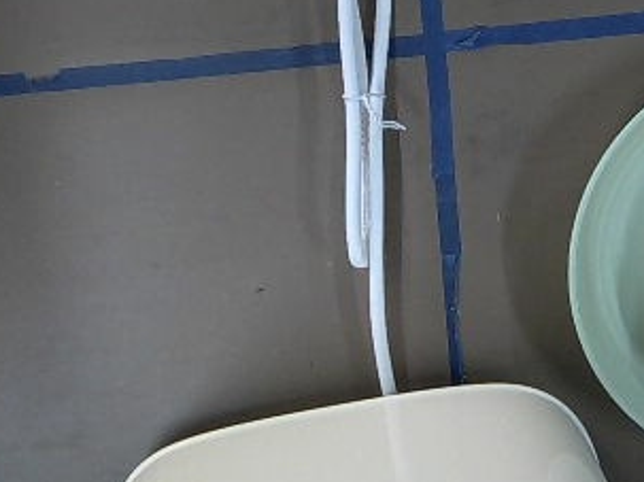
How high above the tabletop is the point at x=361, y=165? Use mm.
16
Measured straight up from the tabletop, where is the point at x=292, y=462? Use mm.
60
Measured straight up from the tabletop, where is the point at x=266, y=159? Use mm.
0
